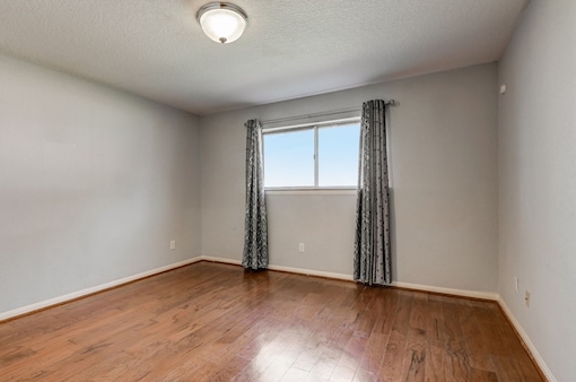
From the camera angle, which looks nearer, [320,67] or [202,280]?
[320,67]

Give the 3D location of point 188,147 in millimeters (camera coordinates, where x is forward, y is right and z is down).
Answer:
(4363, -1614, -687)

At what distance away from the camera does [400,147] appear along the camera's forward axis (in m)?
3.32

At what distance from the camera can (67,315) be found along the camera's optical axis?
7.88ft

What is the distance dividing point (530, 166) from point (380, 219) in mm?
1439

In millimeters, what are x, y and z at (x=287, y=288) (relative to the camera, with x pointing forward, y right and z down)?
(3257, -25, 1146)

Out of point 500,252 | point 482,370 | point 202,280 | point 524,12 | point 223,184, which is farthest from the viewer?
point 223,184

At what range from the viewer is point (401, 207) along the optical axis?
3.32 m

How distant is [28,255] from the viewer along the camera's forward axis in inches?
95.8

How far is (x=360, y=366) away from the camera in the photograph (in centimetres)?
180

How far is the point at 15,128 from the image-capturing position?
7.80 feet

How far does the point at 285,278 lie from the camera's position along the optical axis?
365cm

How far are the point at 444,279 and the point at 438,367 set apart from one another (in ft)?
4.93

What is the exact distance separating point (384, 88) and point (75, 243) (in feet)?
12.7

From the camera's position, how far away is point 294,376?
1674 millimetres

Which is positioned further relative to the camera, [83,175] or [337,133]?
[337,133]

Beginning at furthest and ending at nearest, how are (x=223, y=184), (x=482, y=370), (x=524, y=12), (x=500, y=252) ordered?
1. (x=223, y=184)
2. (x=500, y=252)
3. (x=524, y=12)
4. (x=482, y=370)

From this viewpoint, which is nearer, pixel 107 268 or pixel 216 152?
pixel 107 268

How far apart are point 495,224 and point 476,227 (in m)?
0.16

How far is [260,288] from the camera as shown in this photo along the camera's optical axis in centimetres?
324

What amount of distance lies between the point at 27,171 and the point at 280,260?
3.03m

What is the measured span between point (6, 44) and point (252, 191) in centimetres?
288

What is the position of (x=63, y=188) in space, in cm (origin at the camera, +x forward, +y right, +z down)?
(274, -235, -3)
